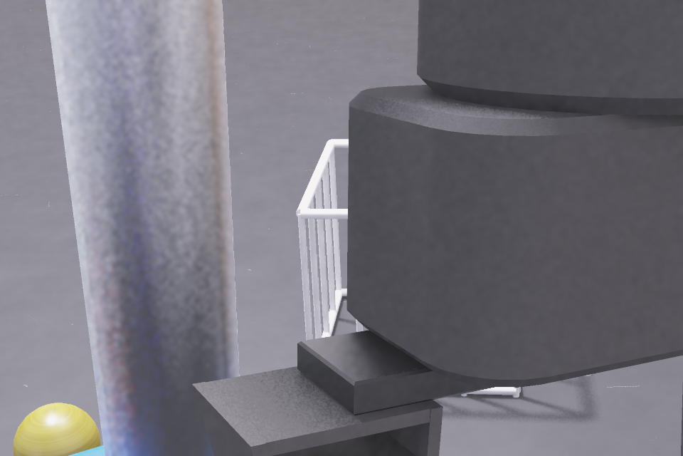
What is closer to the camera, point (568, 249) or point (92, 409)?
point (568, 249)

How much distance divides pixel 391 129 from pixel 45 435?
0.680 meters

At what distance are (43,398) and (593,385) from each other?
0.499 m

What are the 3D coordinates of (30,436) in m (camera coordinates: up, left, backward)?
(-0.159, 0.237, -0.790)

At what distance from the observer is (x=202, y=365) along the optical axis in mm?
438

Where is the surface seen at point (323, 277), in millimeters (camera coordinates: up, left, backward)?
(-48, 17, -998)

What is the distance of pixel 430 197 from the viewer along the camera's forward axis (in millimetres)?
165

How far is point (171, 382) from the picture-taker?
0.435m

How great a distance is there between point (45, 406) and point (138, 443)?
39.1 centimetres

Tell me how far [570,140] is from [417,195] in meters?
0.026

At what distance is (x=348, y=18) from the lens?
252.7cm

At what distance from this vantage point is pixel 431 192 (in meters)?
0.165

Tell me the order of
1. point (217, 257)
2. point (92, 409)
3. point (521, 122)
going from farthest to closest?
1. point (92, 409)
2. point (217, 257)
3. point (521, 122)

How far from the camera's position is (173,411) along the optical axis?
0.442 metres

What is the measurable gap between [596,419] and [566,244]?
754mm

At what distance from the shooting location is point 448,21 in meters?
0.174

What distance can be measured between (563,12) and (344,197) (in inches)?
48.53

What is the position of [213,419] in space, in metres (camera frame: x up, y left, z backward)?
(-0.033, 0.022, -0.177)

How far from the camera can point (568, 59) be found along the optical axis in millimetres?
160

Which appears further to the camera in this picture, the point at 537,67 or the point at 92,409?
the point at 92,409

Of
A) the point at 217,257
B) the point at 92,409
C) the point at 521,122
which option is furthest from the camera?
the point at 92,409

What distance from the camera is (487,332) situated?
0.163 meters

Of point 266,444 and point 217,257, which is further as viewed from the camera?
point 217,257
